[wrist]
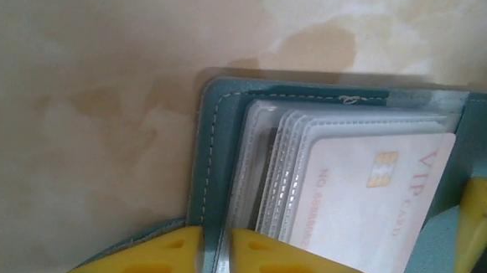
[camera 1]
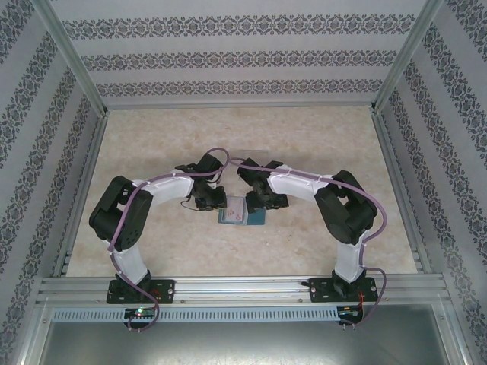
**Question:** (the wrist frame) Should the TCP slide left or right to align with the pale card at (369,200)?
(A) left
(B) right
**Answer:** B

